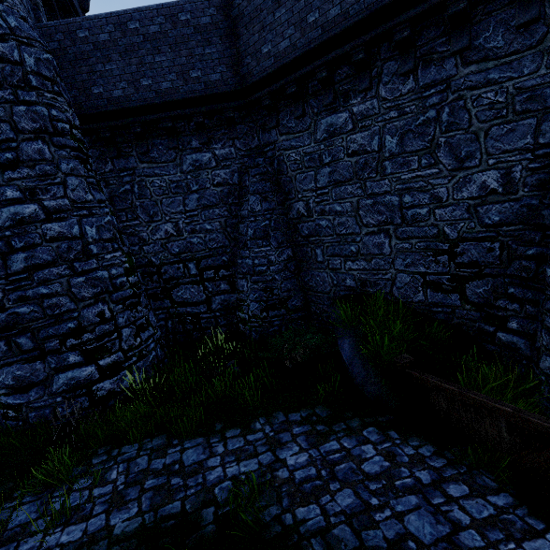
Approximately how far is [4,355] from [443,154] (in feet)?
37.0

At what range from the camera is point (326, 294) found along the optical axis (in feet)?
32.2

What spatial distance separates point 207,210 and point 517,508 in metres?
10.1

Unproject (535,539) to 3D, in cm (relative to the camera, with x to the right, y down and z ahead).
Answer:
(299, 303, 346)

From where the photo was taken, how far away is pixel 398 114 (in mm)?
7035

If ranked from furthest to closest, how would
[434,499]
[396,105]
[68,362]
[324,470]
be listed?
[68,362] > [396,105] > [324,470] > [434,499]

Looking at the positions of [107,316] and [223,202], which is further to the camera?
[223,202]

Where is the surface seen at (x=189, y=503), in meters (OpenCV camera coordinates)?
(-1.35, 3.59, 4.68)

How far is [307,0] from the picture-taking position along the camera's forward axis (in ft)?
23.8

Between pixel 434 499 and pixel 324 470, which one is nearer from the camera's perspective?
pixel 434 499

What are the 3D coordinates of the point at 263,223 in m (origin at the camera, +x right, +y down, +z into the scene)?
(-0.38, -1.69, 9.72)

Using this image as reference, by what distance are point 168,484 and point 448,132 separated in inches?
346

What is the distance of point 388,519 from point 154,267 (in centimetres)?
972

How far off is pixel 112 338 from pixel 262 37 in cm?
920

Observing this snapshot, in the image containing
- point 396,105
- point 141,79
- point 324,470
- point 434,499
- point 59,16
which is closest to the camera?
point 434,499

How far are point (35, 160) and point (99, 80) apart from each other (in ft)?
12.3

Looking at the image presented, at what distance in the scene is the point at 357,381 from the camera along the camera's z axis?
709 centimetres

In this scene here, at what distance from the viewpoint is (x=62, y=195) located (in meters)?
7.32

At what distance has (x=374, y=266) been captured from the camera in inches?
332

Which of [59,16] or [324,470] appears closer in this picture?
[324,470]

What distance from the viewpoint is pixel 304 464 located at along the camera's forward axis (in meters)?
5.06

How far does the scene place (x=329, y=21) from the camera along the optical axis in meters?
7.02

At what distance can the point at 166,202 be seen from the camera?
10.4 m
